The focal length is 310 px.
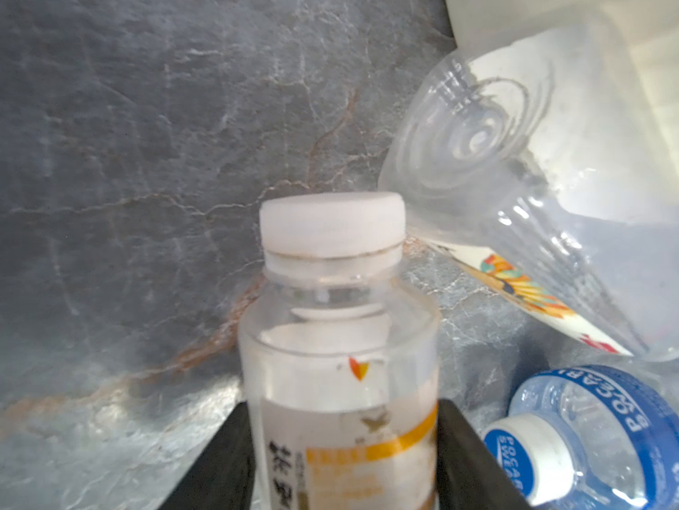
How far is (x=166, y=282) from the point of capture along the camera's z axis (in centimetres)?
10.2

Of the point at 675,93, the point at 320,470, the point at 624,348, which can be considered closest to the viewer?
the point at 320,470

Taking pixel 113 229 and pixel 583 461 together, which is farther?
pixel 583 461

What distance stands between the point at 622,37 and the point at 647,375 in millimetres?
174

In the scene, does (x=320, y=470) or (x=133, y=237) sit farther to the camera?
(x=133, y=237)

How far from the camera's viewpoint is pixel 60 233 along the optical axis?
8.9cm

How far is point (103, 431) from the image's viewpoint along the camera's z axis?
4.01 inches

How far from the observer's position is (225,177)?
0.342ft

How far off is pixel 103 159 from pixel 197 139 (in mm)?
27

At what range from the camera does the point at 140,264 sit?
0.323ft

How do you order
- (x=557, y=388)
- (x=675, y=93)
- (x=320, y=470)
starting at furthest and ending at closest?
(x=557, y=388) → (x=675, y=93) → (x=320, y=470)

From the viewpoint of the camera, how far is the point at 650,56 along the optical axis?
0.086m

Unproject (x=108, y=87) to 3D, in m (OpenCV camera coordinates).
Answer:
(-0.066, -0.045, 0.088)

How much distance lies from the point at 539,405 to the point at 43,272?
20.9cm

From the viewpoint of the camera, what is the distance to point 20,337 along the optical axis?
0.089 m

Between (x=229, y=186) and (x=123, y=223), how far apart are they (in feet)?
0.109

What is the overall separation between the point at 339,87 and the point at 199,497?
119 mm

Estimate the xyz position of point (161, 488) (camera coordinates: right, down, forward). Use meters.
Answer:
(-0.063, 0.077, 0.112)

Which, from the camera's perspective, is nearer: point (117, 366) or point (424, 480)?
point (424, 480)

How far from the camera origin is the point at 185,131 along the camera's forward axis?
9.7 centimetres

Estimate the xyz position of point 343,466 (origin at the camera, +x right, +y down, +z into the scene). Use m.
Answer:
(0.001, 0.041, 0.067)

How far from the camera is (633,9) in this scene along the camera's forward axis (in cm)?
8.2
